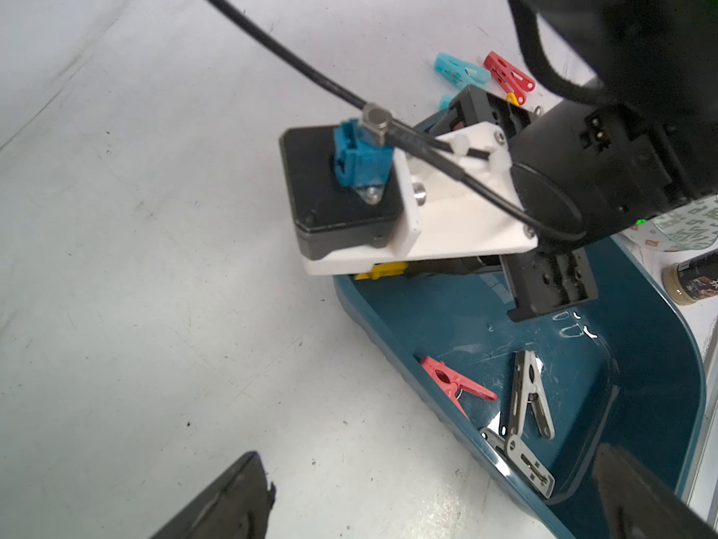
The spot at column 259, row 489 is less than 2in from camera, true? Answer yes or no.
no
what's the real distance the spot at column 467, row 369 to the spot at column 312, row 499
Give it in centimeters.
11.3cm
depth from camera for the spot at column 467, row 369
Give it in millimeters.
227mm
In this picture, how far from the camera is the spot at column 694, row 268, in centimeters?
27.7cm
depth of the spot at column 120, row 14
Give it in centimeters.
25.1cm
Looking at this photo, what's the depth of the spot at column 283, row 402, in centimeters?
20.3cm
